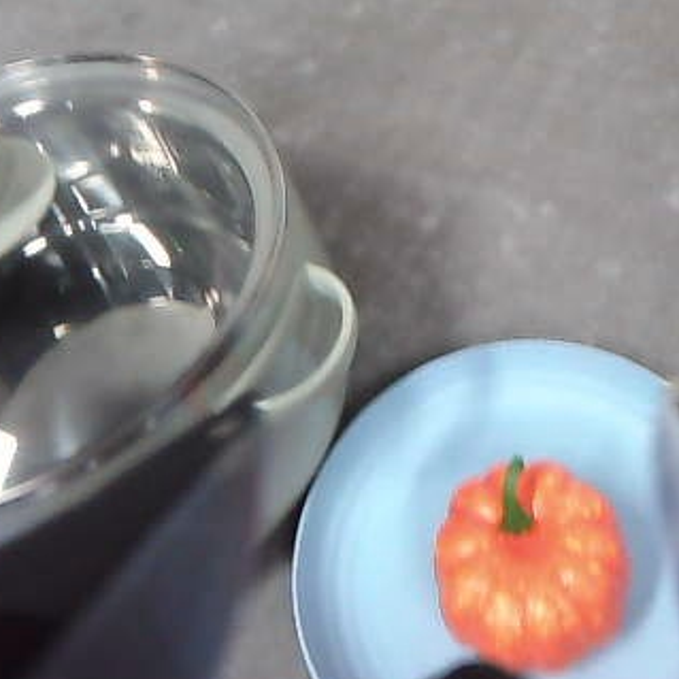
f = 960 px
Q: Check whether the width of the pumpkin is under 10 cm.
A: Yes.
